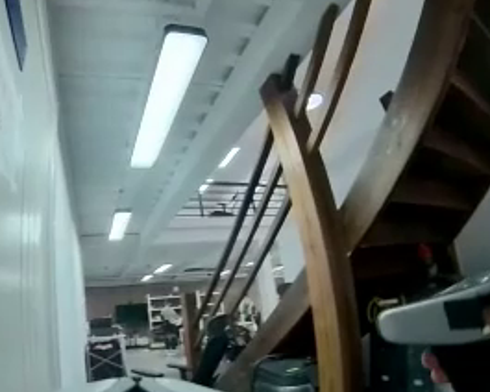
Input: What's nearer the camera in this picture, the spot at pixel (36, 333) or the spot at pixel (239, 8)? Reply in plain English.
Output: Between the spot at pixel (36, 333) and the spot at pixel (239, 8), the one more in the foreground is the spot at pixel (36, 333).
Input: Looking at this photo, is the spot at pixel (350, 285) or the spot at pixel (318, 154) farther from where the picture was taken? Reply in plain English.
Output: Out of the spot at pixel (350, 285) and the spot at pixel (318, 154), the one further from the camera is the spot at pixel (318, 154).
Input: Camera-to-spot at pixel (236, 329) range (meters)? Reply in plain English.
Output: The camera is separated from the spot at pixel (236, 329) by 1.78 metres.
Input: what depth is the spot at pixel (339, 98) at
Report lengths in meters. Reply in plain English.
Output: In this image, the depth of the spot at pixel (339, 98) is roughly 1.36 metres.
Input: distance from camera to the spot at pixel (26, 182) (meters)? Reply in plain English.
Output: The range from the camera to the spot at pixel (26, 182) is 0.56 metres.
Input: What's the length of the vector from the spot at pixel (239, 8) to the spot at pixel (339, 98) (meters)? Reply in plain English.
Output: The distance from the spot at pixel (239, 8) to the spot at pixel (339, 98) is 0.69 metres.
